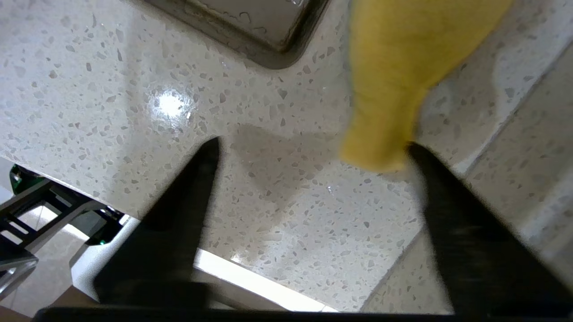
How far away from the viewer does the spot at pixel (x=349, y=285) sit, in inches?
Somewhere near 6.8 inches.
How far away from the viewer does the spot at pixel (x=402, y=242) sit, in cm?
The camera is 16.3 centimetres from the spot at pixel (x=402, y=242).
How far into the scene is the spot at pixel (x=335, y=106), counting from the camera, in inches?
5.7 inches, roughly.
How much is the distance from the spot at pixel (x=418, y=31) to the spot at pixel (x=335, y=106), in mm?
I'd say 48 millimetres.
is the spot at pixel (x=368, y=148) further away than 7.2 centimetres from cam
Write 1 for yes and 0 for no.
1
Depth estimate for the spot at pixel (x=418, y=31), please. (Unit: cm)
The depth is 11.8 centimetres.
